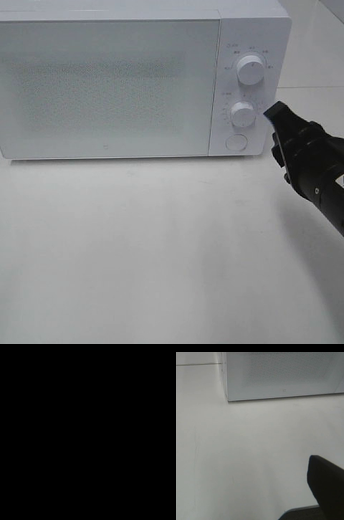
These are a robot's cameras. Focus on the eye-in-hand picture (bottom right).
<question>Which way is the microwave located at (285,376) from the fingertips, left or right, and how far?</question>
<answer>5in right</answer>
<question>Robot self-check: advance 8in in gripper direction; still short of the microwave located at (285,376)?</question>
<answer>yes</answer>
